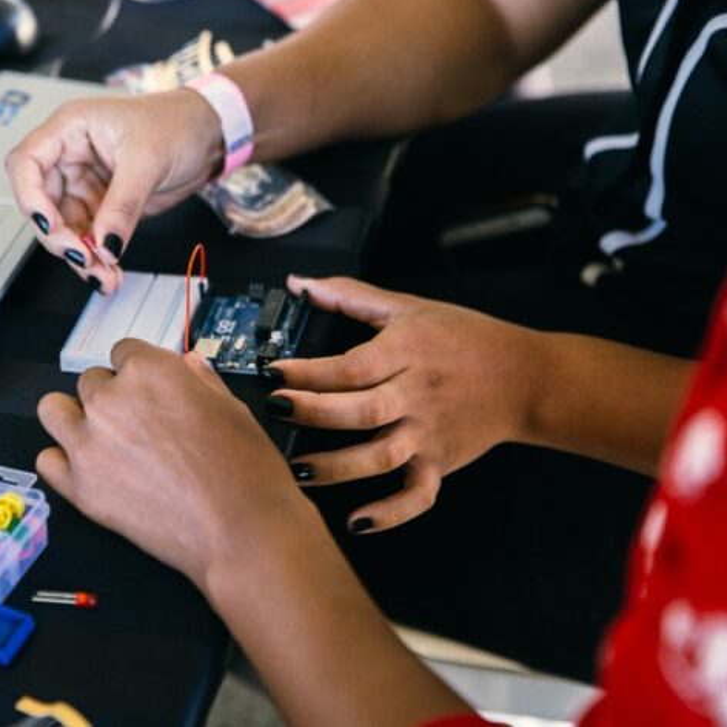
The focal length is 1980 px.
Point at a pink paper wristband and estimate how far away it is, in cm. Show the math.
Pixel: (228, 116)
Endpoints: (211, 73), (245, 164)
Apparent size = √((245 − 211)² + (164 − 73)²) = 97 px
Actual size ≈ 5.3 cm
Depth = focal length × actual size ÷ apparent size = 1980 × 5.3 ÷ 97 = 108.2 cm
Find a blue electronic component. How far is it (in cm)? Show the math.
Pixel: (248, 328)
Endpoints: (193, 341), (308, 316)
Apparent size = √((308 − 193)² + (341 − 316)²) = 118 px
Actual size ≈ 5.9 cm
Depth = focal length × actual size ÷ apparent size = 1980 × 5.9 ÷ 118 = 99.0 cm
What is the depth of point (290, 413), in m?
0.939
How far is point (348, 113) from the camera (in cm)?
112.9
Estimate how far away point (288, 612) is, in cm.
85.4
